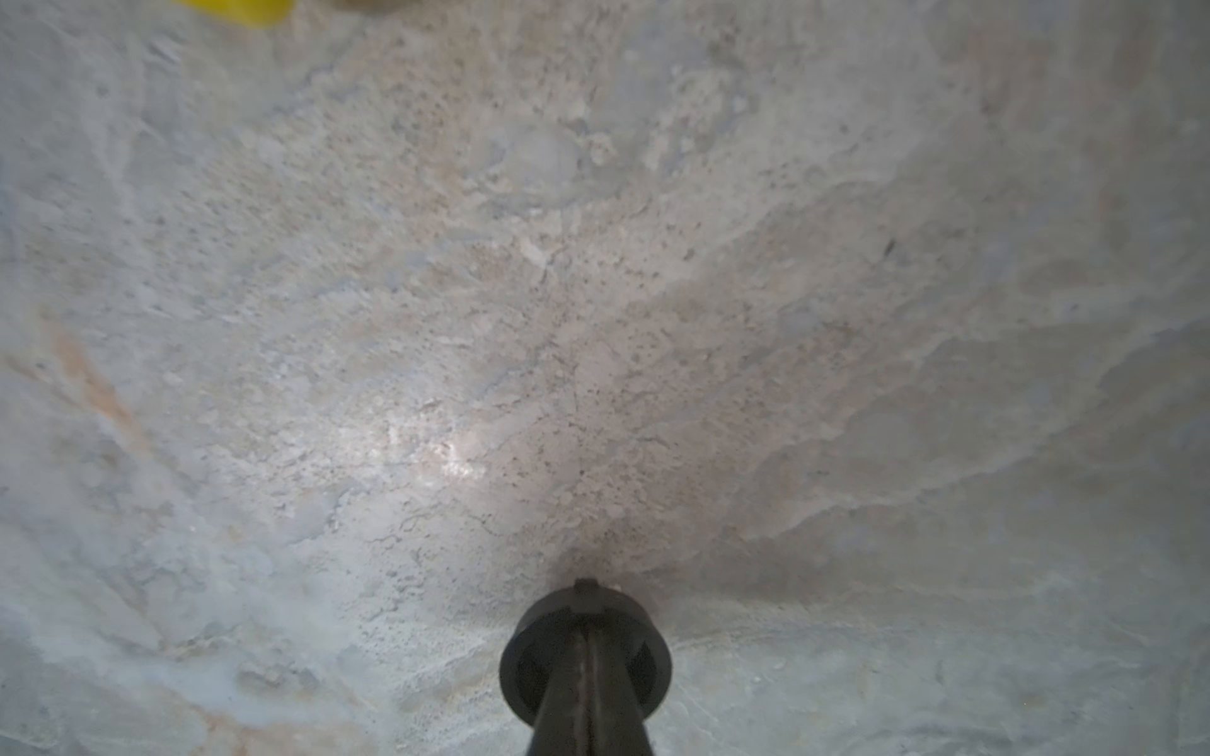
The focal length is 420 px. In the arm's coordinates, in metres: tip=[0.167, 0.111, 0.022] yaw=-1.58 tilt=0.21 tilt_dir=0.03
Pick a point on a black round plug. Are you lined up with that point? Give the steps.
Black round plug: pixel (524, 662)
Going straight down, the gripper lands at: (588, 611)
Gap right in the image ~ -0.015 m
Gap up in the image ~ -0.007 m
Image right, in the arm's axes = (cos(yaw), sin(yaw)) = (cos(-1.58), sin(-1.58)) = (-0.009, -1.000)
Image up, in the arm's axes = (-sin(yaw), cos(yaw)) = (1.000, -0.009)
Move = gap right * image right + gap up * image up = -0.015 * (-0.009, -1.000) + (-0.007) * (1.000, -0.009) = (-0.007, 0.015) m
New position = tip + move = (0.167, 0.111) + (-0.007, 0.015) = (0.160, 0.126) m
Length of the move = sqrt((-0.007)**2 + 0.015**2) = 0.017 m
Lined up (within 0.02 m)? 0.017 < 0.02, so yes
